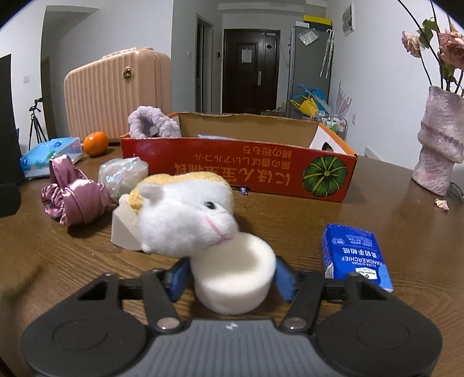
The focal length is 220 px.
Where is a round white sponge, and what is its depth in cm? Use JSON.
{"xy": [234, 273], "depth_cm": 11.9}
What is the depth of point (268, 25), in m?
3.12
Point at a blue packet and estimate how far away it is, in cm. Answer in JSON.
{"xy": [350, 249], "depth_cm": 15.8}
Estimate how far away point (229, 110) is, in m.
4.37
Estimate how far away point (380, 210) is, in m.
0.26
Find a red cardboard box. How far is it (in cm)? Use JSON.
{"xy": [274, 155], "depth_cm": 24.6}
